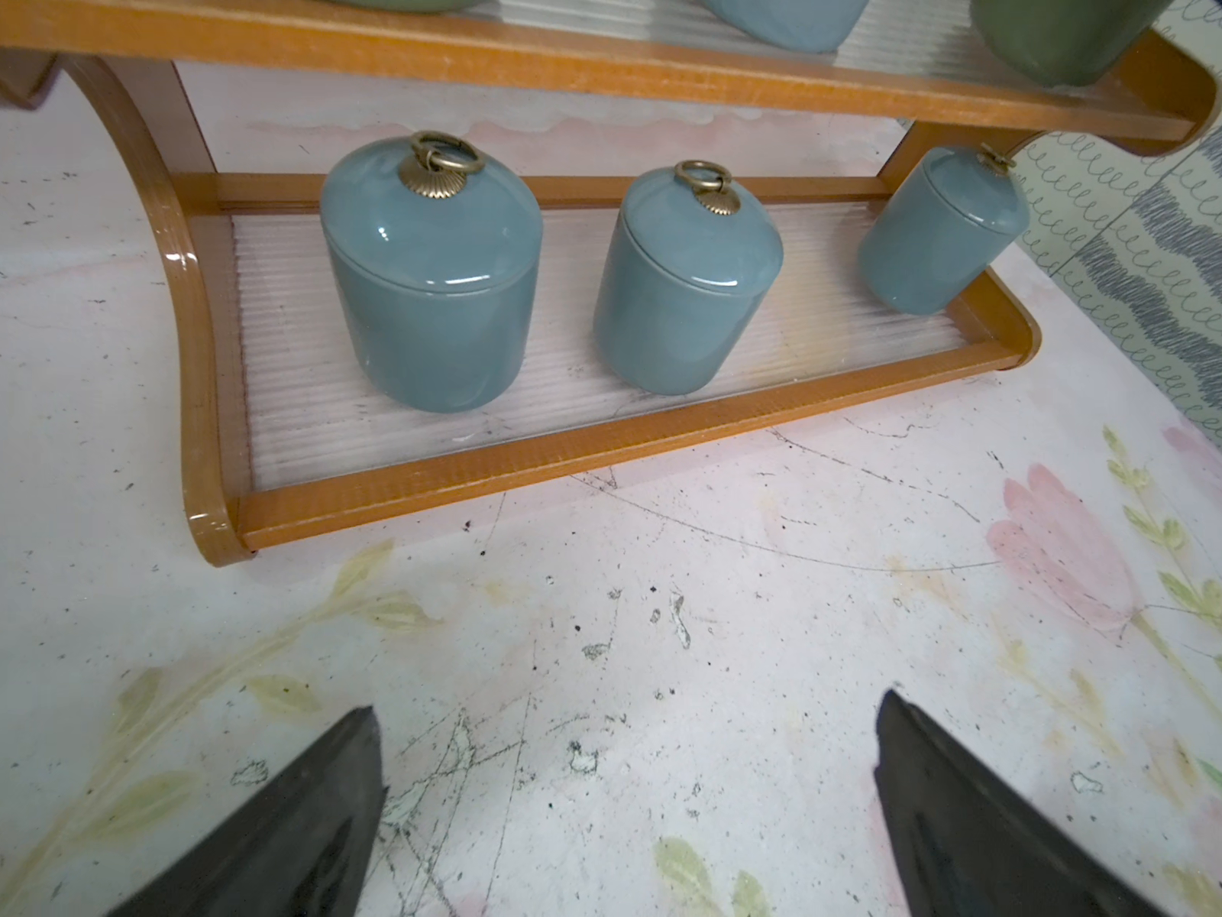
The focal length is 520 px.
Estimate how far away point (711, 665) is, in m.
0.229
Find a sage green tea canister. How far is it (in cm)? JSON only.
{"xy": [431, 218], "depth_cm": 17.0}
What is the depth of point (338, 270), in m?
0.178
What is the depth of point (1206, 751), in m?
0.281
